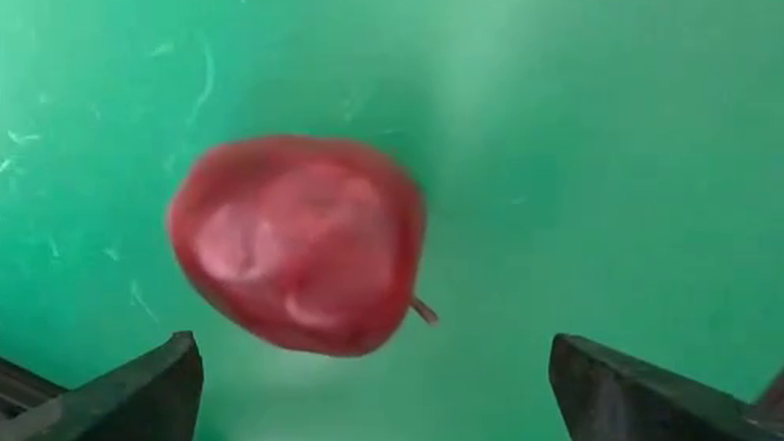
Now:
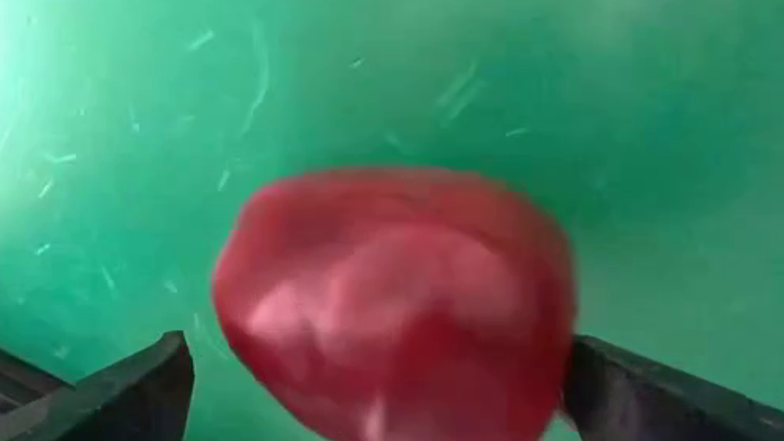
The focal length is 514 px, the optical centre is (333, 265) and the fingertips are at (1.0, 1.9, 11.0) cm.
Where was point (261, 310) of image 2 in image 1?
[208, 228]
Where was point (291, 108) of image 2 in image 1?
[229, 105]
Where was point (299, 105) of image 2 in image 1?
[236, 103]
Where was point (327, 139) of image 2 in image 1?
[258, 131]
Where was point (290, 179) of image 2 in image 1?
[231, 147]
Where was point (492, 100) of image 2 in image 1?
[376, 107]
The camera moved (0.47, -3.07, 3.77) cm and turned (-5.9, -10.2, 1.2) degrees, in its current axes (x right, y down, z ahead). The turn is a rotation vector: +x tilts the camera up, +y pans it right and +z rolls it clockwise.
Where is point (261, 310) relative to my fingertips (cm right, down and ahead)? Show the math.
In image 1: (208, 228)
Lens distortion: small
Corrected for the turn = (208, 228) rotated by (5.9, 10.2, -1.2) degrees = (300, 177)
Parallax in y = 177 - 310 = -133 px
Pixels from centre = 177 - 265 = -88 px
Depth = (focal length · move down - pixels from centre · move ahead) / parallax = (514 · (-3.07) - (-88) · 3.77) / (-133) = (-1577.98 - (-331.76)) / (-133) = -1246.22 / (-133) = 9.4 cm
Right of the camera = (x - centre x) · depth / focal length = (261 - 333) · 9.4 / 514 = -1.3 cm
Down from the camera = (y - centre y) · depth / focal length = (310 - 265) · 9.4 / 514 = 0.8 cm
Offset = (right, down, depth) - fingertips = (-1.3, 0.8, 9.4) - (1.0, 1.9, 11.0) = (-2.3, -1.1, -1.6) cm
Between the fingers? maybe
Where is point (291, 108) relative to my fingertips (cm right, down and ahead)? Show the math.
In image 1: (229, 105)
Lens distortion: small
Corrected for the turn = (229, 105) rotated by (5.9, 10.2, -1.2) degrees = (316, 50)
Parallax in y = 50 - 108 = -58 px
Pixels from centre = 50 - 265 = -215 px
Depth = (focal length · move down - pixels from centre · move ahead) / parallax = (514 · (-3.07) - (-215) · 3.77) / (-58) = (-1577.98 - (-810.55)) / (-58) = -767.43 / (-58) = 13.2 cm
Right of the camera = (x - centre x) · depth / focal length = (291 - 333) · 13.2 / 514 = -1.1 cm
Down from the camera = (y - centre y) · depth / focal length = (108 - 265) · 13.2 / 514 = -4.0 cm
Offset = (right, down, depth) - fingertips = (-1.1, -4.0, 13.2) - (1.0, 1.9, 11.0) = (-2.1, -5.9, 2.2) cm
Between the fingers? no
